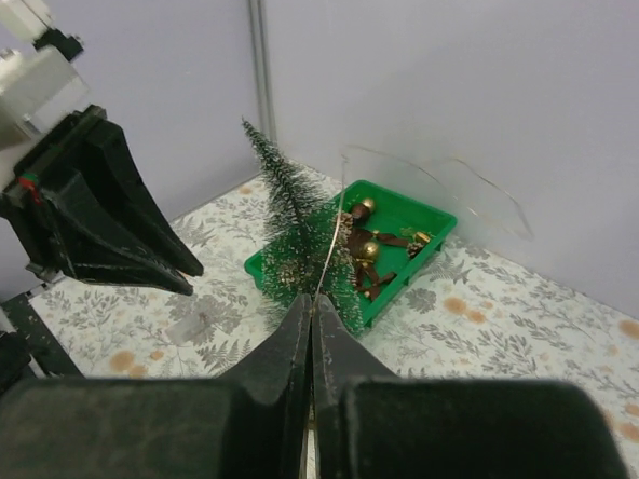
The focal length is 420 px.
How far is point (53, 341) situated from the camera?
0.711 metres

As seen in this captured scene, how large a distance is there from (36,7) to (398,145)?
77.0 cm

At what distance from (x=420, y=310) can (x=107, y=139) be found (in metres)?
0.618

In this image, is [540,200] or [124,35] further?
[124,35]

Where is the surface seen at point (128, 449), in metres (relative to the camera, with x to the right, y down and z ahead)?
(-0.014, 0.015, 0.030)

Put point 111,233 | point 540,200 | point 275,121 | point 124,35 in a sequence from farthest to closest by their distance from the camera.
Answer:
point 275,121 > point 124,35 > point 540,200 > point 111,233

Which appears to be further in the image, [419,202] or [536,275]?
[419,202]

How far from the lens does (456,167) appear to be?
0.827m

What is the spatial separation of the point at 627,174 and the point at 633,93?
0.118 metres

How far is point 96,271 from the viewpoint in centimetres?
28.6

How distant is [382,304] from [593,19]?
0.494 meters

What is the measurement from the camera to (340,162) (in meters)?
1.043

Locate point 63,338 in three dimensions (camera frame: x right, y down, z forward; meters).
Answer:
(-0.443, 0.171, 0.715)

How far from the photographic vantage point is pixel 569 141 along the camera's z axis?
0.661 m

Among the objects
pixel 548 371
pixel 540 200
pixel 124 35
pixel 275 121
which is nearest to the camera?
pixel 548 371

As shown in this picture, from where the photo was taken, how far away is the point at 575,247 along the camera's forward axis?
2.423 ft

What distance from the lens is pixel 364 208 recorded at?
0.918 m

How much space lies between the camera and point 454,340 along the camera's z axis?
0.699m

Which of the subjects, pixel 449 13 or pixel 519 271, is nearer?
pixel 449 13

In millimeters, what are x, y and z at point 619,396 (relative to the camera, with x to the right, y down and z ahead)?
(443, 232, 617)

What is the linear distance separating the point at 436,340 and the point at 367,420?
71.1 cm

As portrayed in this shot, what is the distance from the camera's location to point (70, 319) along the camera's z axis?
74.5cm

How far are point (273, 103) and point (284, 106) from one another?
38 millimetres
